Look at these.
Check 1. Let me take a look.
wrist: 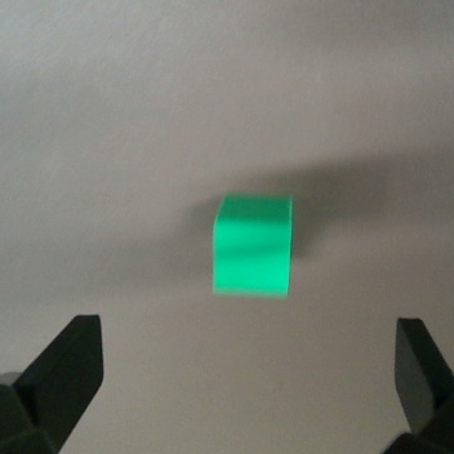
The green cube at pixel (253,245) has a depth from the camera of 21.3 centimetres.
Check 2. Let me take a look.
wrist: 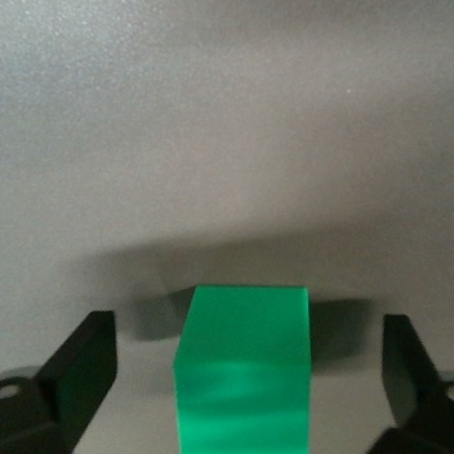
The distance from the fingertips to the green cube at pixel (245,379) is 4.2 centimetres.
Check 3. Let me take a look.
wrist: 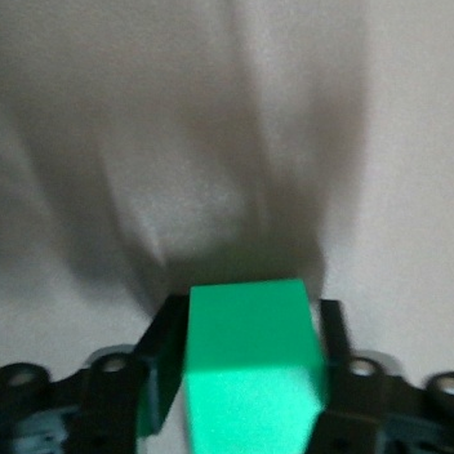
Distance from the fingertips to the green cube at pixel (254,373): 4.8 centimetres.
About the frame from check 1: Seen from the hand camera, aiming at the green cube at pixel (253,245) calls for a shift up.
